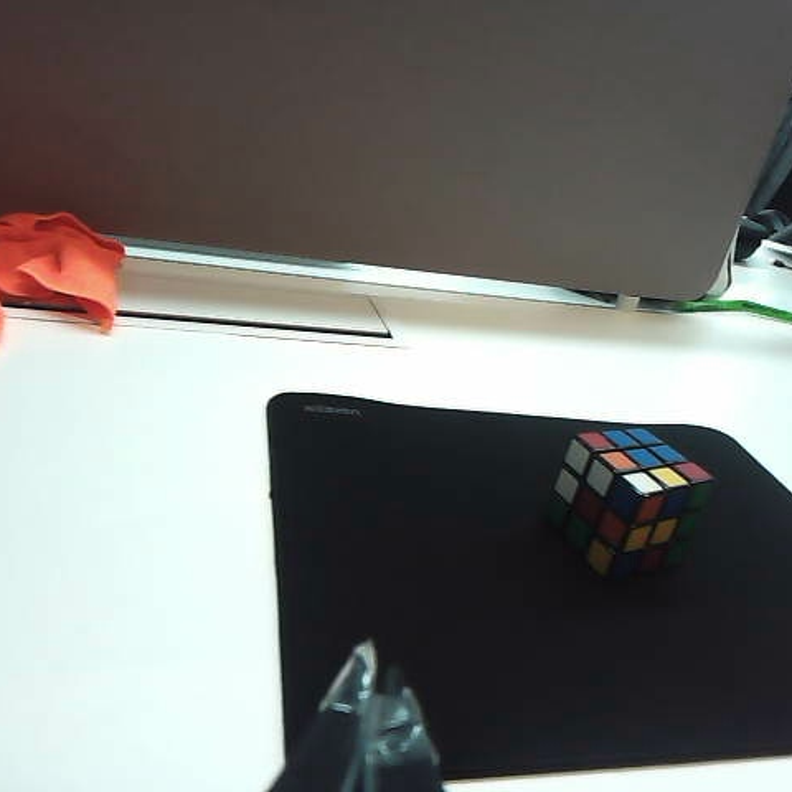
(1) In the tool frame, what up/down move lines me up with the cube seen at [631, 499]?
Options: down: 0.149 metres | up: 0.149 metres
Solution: down: 0.149 metres
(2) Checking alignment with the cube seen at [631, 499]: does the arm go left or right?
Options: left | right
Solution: right
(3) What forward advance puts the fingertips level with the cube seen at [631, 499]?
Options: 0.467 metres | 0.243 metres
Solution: 0.243 metres
